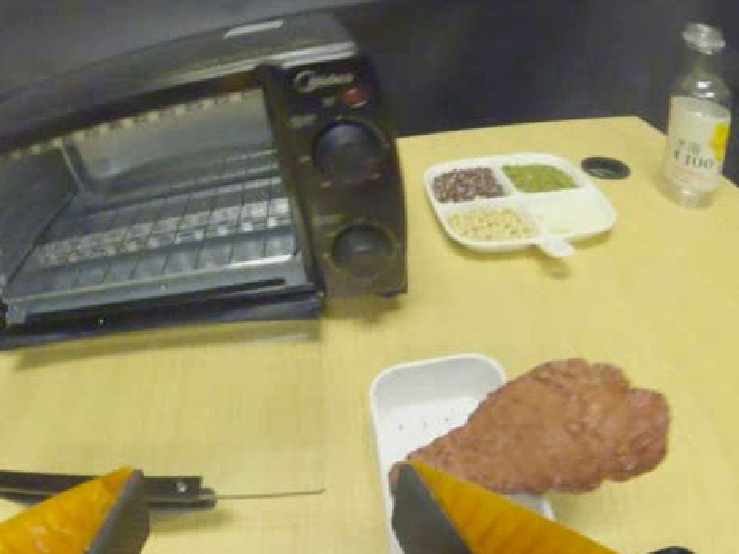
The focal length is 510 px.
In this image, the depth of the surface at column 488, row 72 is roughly 659 mm.
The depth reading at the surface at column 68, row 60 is 547 mm.
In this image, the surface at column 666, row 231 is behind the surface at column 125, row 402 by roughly 103 mm.
